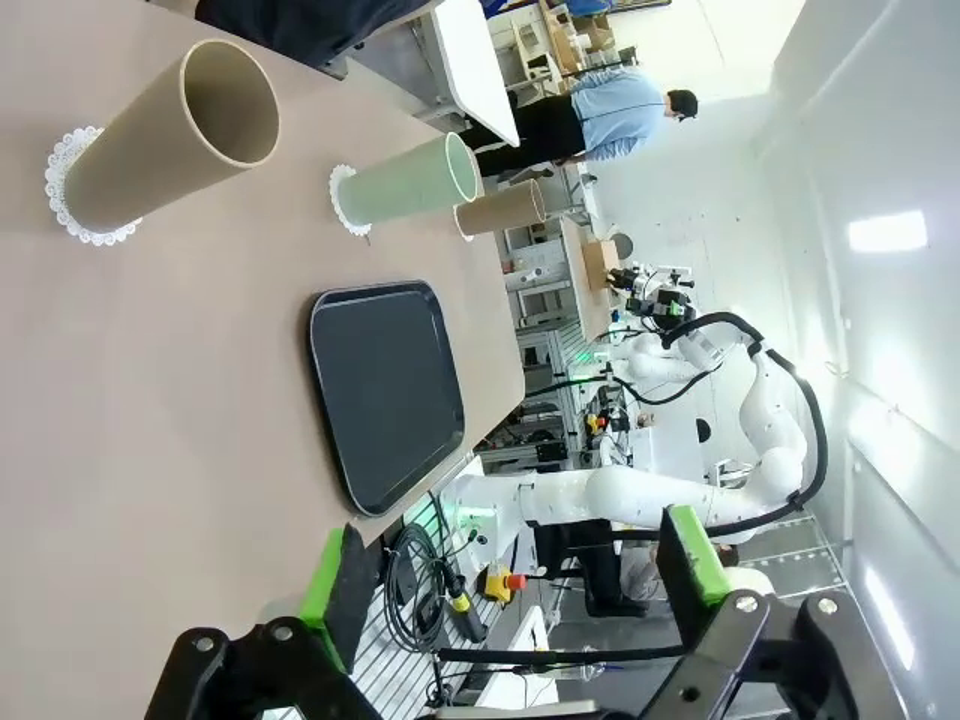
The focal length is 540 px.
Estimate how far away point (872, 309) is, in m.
2.923
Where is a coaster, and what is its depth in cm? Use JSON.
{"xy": [75, 141], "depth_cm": 30.2}
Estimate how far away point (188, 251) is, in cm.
41.3
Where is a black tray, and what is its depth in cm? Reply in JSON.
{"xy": [387, 389], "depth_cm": 69.0}
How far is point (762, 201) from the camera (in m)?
4.401
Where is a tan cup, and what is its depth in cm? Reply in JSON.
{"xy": [138, 156], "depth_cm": 25.4}
